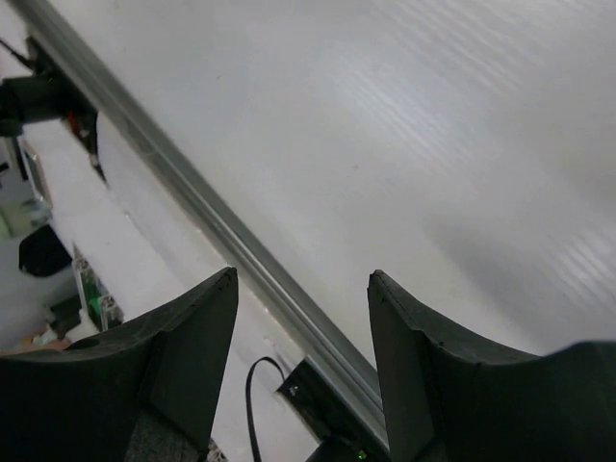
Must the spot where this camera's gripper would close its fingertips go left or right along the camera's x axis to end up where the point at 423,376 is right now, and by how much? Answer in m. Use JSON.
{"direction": "right", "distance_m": 0.026}

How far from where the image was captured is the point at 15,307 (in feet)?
8.06

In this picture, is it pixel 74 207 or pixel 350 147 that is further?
pixel 74 207

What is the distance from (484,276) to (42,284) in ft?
10.04

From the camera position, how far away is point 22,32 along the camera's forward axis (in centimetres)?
56.9

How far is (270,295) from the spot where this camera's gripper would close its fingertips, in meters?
0.24

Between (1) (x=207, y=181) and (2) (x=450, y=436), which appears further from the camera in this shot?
(1) (x=207, y=181)

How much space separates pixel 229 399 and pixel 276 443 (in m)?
0.10

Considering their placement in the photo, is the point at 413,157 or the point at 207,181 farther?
the point at 207,181

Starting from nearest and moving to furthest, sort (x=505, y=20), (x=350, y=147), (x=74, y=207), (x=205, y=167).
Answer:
(x=505, y=20), (x=350, y=147), (x=205, y=167), (x=74, y=207)

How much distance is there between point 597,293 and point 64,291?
124.16 inches

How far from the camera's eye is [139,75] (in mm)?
391

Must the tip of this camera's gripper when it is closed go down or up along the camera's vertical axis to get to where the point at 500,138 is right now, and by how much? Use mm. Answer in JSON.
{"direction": "up", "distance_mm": 63}

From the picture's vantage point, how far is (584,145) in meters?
0.16

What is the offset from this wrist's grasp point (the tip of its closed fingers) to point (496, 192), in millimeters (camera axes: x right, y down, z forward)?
(98, -37, 44)

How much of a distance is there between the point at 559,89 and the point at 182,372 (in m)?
0.18

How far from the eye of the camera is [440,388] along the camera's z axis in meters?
0.06

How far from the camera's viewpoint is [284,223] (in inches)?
12.69

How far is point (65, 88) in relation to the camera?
52.2 cm

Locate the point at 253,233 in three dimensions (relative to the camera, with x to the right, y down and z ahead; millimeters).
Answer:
(-60, 5, 360)

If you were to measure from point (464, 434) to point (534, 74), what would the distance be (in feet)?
0.53

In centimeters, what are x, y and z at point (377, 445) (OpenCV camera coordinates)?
(5.7, 20.2, 35.0)

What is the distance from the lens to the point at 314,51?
23.5 cm

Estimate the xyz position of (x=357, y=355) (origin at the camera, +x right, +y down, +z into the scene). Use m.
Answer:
(0.035, 0.110, 0.325)

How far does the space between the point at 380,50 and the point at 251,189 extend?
170mm

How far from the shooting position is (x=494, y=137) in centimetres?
18.4

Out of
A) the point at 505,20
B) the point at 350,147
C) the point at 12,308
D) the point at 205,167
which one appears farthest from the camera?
the point at 12,308
